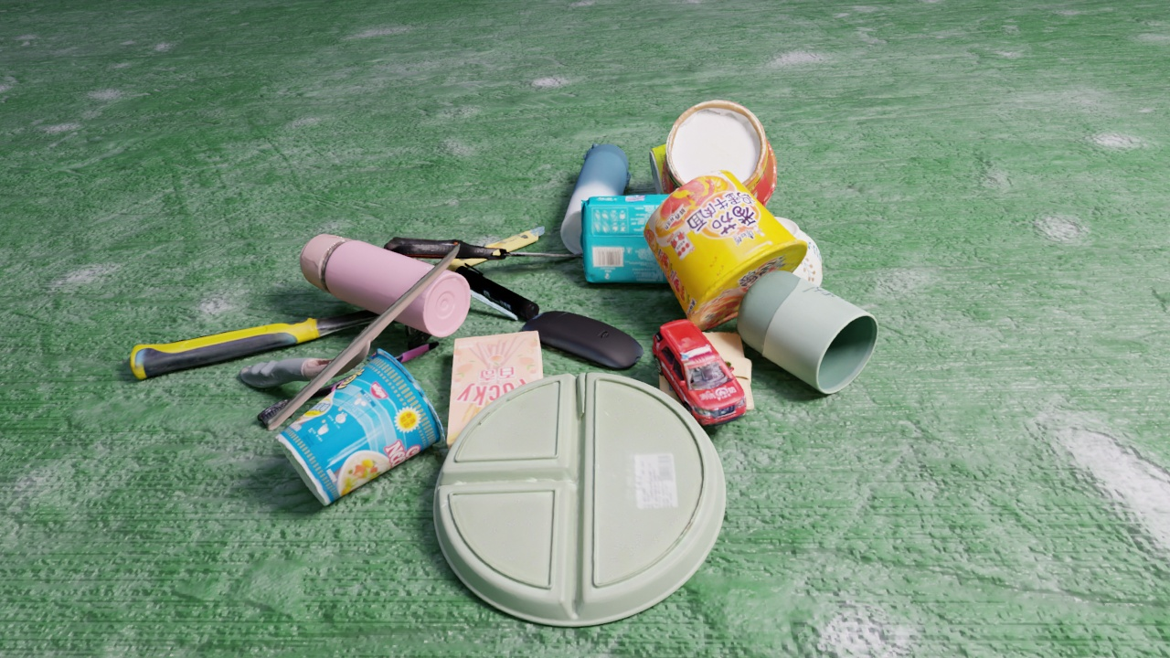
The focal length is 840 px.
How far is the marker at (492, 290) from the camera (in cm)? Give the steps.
Edge pixels: (455, 269), (538, 315)
Actual size across the view ~ 10.5 cm
Size in the image = sqrt((538 - 455)**2 + (315 - 269)**2) = 95 px
Depth = focal length * actual size / size in the image = 840 * 10.5 / 95 = 92.8 cm
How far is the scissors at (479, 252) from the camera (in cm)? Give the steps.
Edge pixels: (383, 248), (574, 255)
Actual size across the view ~ 21.8 cm
Size in the image = sqrt((574 - 383)**2 + (255 - 248)**2) = 191 px
Depth = focal length * actual size / size in the image = 840 * 21.8 / 191 = 95.9 cm
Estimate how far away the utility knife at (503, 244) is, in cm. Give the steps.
Edge pixels: (448, 266), (545, 231)
Actual size across the view ~ 12.4 cm
Size in the image = sqrt((545 - 448)**2 + (266 - 231)**2) = 103 px
Depth = focal length * actual size / size in the image = 840 * 12.4 / 103 = 101.1 cm
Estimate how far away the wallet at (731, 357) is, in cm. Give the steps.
Edge pixels: (659, 376), (752, 375)
Actual size across the view ~ 8.6 cm
Size in the image = sqrt((752 - 659)**2 + (376 - 375)**2) = 93 px
Depth = focal length * actual size / size in the image = 840 * 8.6 / 93 = 77.7 cm
